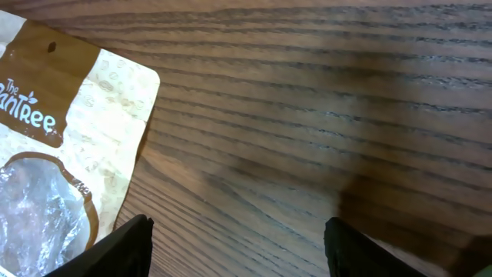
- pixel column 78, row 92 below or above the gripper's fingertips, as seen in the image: above
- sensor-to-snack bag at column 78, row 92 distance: 5 inches
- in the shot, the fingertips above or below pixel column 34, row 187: below
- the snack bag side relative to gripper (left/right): left
